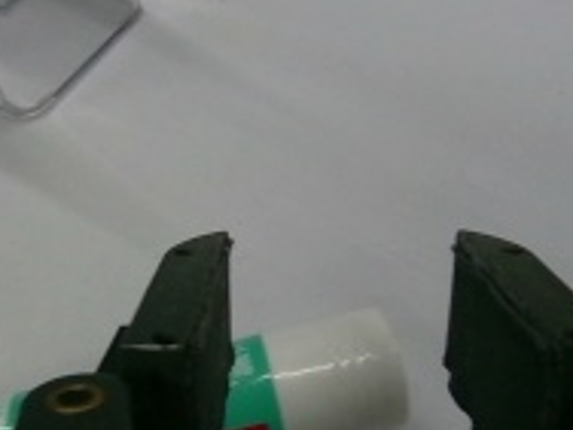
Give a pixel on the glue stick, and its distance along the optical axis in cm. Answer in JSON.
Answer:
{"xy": [312, 382], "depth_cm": 12.5}

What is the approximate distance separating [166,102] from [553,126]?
11.3 cm

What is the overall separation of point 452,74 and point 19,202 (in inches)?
5.15

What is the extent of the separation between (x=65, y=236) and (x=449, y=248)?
100mm

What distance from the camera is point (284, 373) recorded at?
125mm

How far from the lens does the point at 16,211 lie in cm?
17.9

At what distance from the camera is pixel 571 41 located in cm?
20.9

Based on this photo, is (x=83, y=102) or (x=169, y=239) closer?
(x=169, y=239)

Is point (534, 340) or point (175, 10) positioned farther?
point (175, 10)

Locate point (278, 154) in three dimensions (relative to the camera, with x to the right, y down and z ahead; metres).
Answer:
(-0.002, -0.017, 0.187)

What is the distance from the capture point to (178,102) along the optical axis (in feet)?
0.652

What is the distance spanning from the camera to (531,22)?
214 millimetres

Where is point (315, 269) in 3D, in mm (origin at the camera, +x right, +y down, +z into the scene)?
(7, 14, 167)

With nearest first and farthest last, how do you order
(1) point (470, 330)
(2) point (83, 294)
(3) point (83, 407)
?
(3) point (83, 407), (1) point (470, 330), (2) point (83, 294)

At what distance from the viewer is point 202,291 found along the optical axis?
0.084m

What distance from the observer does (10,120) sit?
19.6cm

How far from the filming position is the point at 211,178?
0.183 m

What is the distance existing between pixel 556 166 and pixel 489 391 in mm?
114
